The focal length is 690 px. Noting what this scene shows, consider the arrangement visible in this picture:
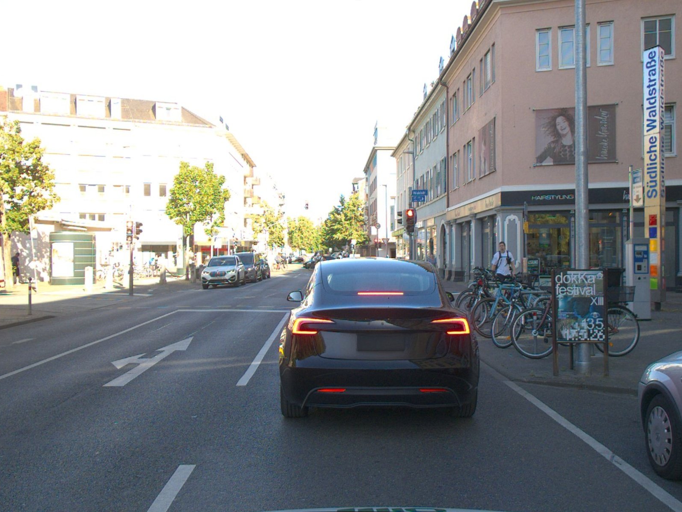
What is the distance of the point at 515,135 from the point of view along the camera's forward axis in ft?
89.0

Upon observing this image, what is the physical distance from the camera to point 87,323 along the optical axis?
16.7 m

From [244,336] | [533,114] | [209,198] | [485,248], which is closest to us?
[244,336]

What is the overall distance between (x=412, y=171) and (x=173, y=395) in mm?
50266

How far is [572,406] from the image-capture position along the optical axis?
6.83 m

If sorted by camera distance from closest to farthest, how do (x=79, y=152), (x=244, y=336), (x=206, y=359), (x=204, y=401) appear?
1. (x=204, y=401)
2. (x=206, y=359)
3. (x=244, y=336)
4. (x=79, y=152)

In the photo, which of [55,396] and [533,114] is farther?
[533,114]

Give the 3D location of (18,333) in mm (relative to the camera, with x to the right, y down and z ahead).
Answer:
(-6961, 1602, 15012)

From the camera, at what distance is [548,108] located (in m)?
26.7

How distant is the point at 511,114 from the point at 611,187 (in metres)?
4.69

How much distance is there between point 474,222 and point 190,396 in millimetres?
26431

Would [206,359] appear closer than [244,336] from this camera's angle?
Yes

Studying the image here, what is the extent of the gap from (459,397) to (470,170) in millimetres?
29456

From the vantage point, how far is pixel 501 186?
89.3ft

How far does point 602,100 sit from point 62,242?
27134 mm

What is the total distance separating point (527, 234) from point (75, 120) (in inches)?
2465

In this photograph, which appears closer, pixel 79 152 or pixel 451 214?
pixel 451 214

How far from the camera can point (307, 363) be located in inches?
228

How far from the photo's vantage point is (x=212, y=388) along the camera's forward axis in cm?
787

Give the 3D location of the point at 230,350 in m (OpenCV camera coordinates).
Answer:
(-1.79, 1.45, 11.16)

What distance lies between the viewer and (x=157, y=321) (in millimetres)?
16377

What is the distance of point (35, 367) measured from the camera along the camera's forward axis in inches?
390

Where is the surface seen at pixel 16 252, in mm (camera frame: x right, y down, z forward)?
(-18771, -182, 40233)
